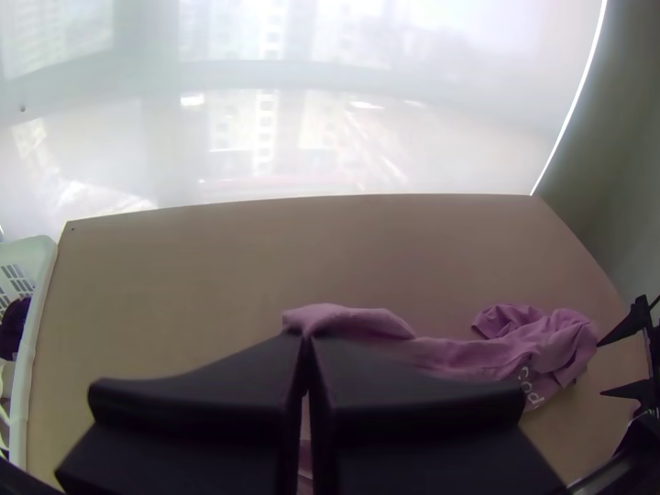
Who is nearer to the camera, the white slatted basket at column 38, row 296 or the surface at column 197, row 35? The white slatted basket at column 38, row 296.
Need to know if the surface at column 192, row 265 is further from the camera than the surface at column 390, row 54. Answer yes or no. No.
Distance from the surface at column 544, row 299 to the white slatted basket at column 38, row 296? 859 millimetres.
Compare the surface at column 52, row 361 with the surface at column 218, row 28: which one is closer to the camera? The surface at column 52, row 361.
